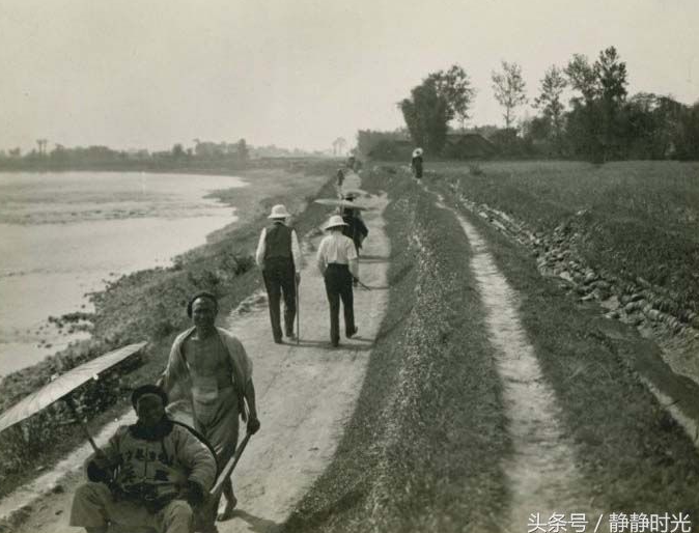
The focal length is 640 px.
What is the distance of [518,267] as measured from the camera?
12.8 meters

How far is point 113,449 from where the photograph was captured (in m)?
4.84

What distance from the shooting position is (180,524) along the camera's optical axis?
438 centimetres

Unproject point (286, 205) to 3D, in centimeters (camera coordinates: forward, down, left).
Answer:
(4586, -434, 450)

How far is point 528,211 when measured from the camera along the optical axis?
60.4ft

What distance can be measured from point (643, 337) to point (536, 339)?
1693mm

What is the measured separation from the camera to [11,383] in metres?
14.2

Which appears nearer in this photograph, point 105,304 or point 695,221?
point 695,221

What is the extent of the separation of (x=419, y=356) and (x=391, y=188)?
28.9m

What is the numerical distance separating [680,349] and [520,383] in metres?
2.35

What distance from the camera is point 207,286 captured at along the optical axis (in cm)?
1851

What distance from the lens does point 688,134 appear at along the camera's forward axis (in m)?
24.7

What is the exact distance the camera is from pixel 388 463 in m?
5.84

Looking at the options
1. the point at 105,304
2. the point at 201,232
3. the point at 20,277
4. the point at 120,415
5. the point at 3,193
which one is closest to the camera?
the point at 120,415

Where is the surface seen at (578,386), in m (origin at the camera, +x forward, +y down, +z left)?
(6.58, 1.23, -2.35)

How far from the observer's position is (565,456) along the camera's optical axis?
534cm

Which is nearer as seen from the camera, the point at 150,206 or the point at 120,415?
the point at 120,415

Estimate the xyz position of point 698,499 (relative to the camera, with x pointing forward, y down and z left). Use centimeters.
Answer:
(441, 160, -240)

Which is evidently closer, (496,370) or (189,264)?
(496,370)

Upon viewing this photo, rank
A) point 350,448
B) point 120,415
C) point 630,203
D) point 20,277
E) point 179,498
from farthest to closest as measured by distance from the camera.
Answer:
point 20,277 > point 630,203 > point 120,415 > point 350,448 > point 179,498

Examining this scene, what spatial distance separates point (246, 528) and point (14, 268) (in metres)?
26.0

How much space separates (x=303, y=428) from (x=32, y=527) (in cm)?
309

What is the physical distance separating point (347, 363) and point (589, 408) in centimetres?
463
